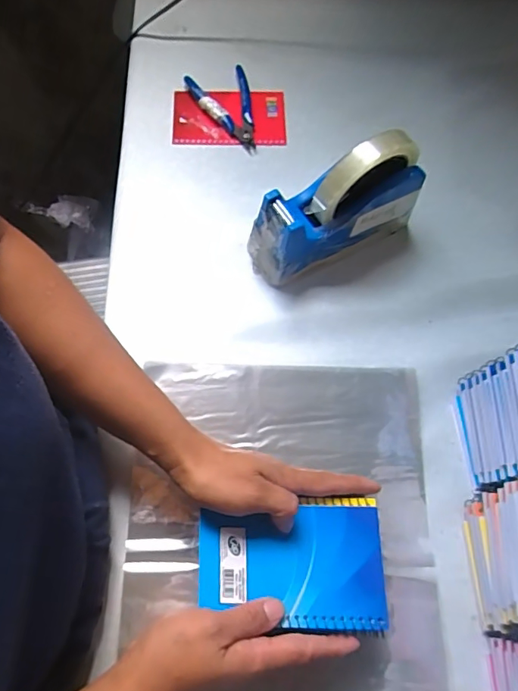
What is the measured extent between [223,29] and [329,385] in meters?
0.468

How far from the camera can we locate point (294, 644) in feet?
1.034

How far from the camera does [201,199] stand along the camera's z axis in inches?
20.47

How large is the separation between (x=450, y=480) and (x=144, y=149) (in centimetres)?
46.6

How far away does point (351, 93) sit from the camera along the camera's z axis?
0.567 metres

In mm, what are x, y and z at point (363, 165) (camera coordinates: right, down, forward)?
(84, -149, 405)

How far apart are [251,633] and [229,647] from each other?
0.064ft

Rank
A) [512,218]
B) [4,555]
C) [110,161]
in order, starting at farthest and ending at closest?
[110,161] → [512,218] → [4,555]

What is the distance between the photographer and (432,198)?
536 millimetres

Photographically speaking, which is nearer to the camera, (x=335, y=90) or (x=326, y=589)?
(x=326, y=589)

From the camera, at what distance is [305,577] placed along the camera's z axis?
0.341m

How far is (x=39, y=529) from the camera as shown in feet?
0.761

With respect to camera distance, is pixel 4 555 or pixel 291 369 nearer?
pixel 4 555

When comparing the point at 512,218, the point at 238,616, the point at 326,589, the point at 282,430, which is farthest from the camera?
the point at 512,218

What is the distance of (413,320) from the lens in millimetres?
486

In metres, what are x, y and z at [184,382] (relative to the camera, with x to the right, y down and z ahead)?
(-0.071, 0.034, 0.437)

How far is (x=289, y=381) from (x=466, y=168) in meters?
0.331

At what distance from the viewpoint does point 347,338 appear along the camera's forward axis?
0.468 metres

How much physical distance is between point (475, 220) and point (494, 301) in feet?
0.329

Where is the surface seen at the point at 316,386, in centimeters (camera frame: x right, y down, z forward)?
(5.1, 3.7, 44.4)

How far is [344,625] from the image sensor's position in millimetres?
331

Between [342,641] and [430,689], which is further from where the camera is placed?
[430,689]

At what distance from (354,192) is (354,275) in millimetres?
90
